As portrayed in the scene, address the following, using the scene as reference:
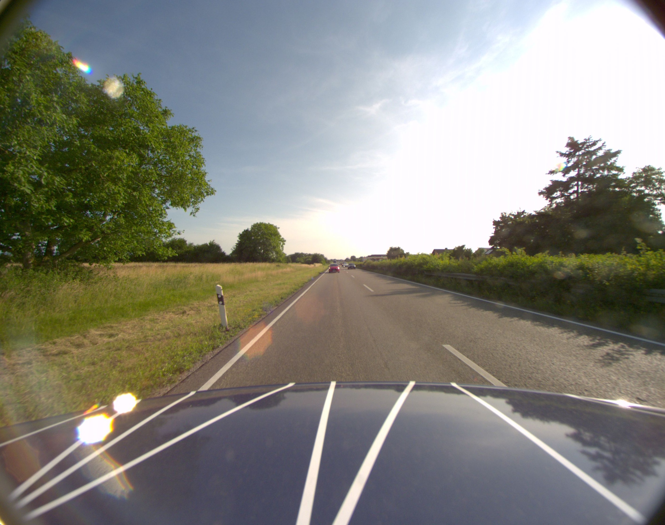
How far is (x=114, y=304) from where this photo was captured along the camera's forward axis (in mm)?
8889

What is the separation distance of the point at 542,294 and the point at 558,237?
26.2 metres

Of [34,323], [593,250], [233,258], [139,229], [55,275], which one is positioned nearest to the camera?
[34,323]

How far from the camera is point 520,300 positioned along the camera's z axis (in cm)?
799

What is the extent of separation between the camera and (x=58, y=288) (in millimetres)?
8658

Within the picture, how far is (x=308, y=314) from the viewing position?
775 cm

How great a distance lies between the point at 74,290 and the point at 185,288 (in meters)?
5.64

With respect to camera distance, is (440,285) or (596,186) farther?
(596,186)

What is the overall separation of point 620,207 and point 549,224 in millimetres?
5840

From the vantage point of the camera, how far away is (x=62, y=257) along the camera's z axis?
34.2 ft

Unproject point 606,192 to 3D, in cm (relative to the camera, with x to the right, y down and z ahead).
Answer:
(2760, -732, 2361)

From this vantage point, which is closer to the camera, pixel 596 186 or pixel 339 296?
pixel 339 296

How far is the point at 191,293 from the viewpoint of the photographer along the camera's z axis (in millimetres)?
11849

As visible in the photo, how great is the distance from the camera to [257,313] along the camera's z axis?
8103 mm

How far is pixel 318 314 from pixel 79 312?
7.69 m

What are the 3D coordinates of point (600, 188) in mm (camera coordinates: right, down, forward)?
(29132, -8418, 25535)

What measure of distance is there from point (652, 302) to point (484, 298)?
467 centimetres

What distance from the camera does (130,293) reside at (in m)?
10.4

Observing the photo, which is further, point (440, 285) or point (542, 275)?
point (440, 285)

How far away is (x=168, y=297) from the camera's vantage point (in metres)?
10.5

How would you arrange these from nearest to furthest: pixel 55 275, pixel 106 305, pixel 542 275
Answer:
pixel 542 275, pixel 106 305, pixel 55 275

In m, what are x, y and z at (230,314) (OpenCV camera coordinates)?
(-3.51, 1.67, 7.95)

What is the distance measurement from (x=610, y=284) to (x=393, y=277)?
57.2 feet
